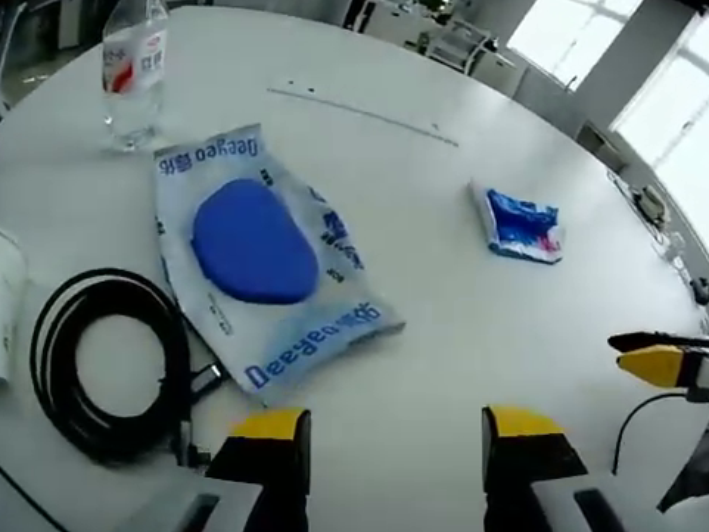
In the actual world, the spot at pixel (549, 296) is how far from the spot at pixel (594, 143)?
208.9 cm or so.
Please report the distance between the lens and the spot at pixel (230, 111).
About 29.9 cm from the camera.
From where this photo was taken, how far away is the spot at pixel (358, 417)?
Maybe 16.5 cm.
